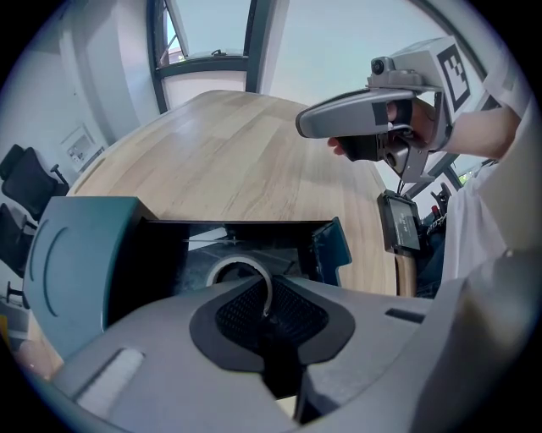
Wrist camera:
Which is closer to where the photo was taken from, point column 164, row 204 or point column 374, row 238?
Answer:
point column 164, row 204
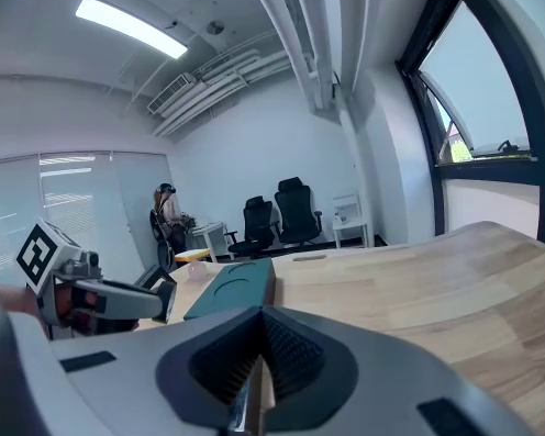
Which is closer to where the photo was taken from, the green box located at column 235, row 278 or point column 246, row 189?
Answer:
green box located at column 235, row 278
